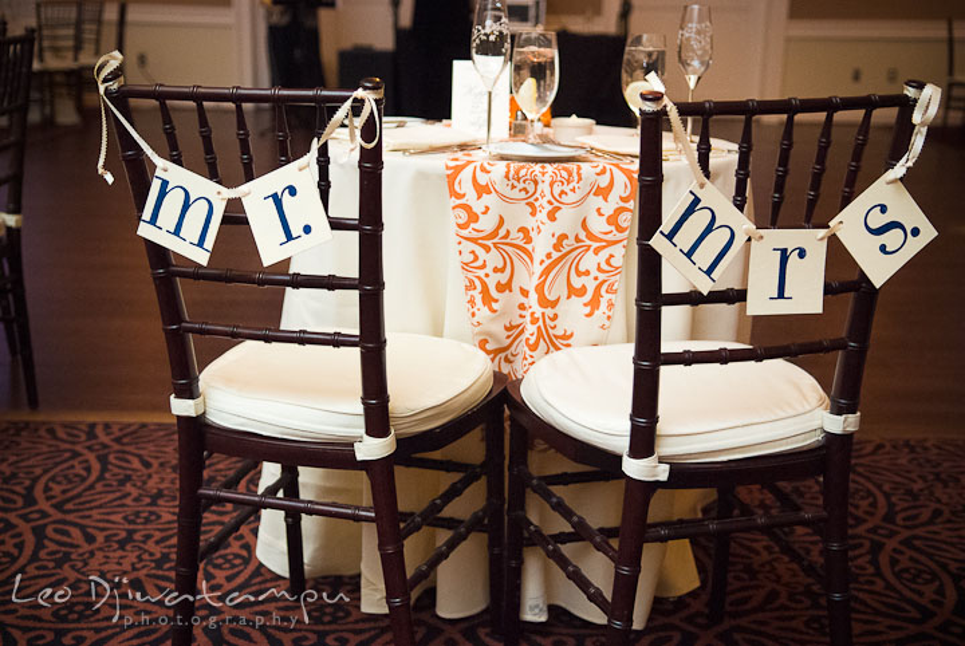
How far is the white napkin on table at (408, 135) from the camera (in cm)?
177.1
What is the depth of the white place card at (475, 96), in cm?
190.6
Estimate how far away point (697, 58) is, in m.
1.81
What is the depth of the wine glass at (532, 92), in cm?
164.6
